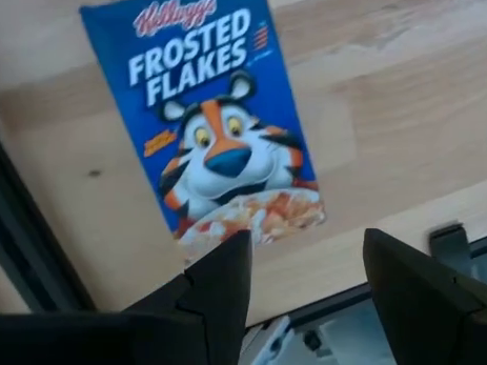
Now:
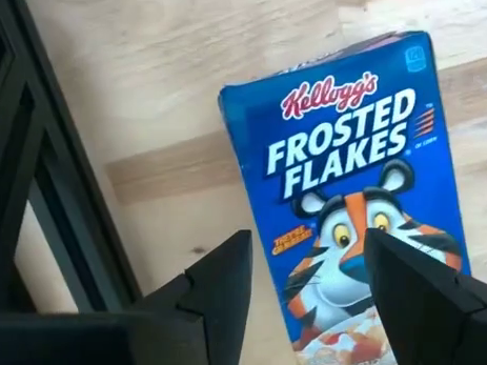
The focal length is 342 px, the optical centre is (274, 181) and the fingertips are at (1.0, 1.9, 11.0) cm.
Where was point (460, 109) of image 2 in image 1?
[312, 38]
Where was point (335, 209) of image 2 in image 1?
[193, 115]
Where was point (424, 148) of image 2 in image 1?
[262, 60]
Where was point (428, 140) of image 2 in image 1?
[265, 53]
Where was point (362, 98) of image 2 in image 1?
[204, 16]
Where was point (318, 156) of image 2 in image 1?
[173, 68]
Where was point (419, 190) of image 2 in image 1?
[261, 96]
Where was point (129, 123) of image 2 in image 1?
[7, 53]
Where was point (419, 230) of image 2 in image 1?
[267, 131]
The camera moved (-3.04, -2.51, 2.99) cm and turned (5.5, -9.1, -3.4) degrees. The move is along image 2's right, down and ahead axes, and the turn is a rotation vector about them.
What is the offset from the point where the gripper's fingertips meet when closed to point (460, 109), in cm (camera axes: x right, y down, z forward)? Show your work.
Same point in image 1: (312, 38)
Lens distortion: small
Without the rotation = (312, 38) rotated by (-5.5, 9.1, 3.4) degrees = (374, 75)
Parallax in x = 374 - 460 = -86 px
Pixels from centre = 374 - 274 = 100 px
Depth = (focal length * move right - pixels from centre * move ahead) / parallax = (342 * (-3.04) - 100 * 2.99) / (-86) = (-1039.68 - 299) / (-86) = -1338.68 / (-86) = 15.6 cm
Right of the camera = (x - centre x) * depth / focal length = (460 - 274) * 15.6 / 342 = 8.5 cm
Down from the camera = (y - centre y) * depth / focal length = (109 - 181) * 15.6 / 342 = -3.3 cm
Offset = (right, down, depth) - fingertips = (8.5, -3.3, 15.6) - (1.0, 1.9, 11.0) = (7.5, -5.2, 4.6) cm
Would closing now pinch that exact spot? no
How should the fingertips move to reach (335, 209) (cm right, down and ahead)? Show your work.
Same point in image 1: (193, 115)
Lens distortion: small
Without the rotation = (193, 115) rotated by (-5.5, 9.1, 3.4) degrees = (252, 147)
Parallax in x = 252 - 335 = -83 px
Pixels from centre = 252 - 274 = -22 px
Depth = (focal length * move right - pixels from centre * move ahead) / parallax = (342 * (-3.04) - (-22) * 2.99) / (-83) = (-1039.68 - (-65.78)) / (-83) = -973.9 / (-83) = 11.7 cm
Right of the camera = (x - centre x) * depth / focal length = (335 - 274) * 11.7 / 342 = 2.1 cm
Down from the camera = (y - centre y) * depth / focal length = (209 - 181) * 11.7 / 342 = 1.0 cm
Offset = (right, down, depth) - fingertips = (2.1, 1.0, 11.7) - (1.0, 1.9, 11.0) = (1.1, -0.9, 0.7) cm
Would closing now pinch that exact spot? maybe
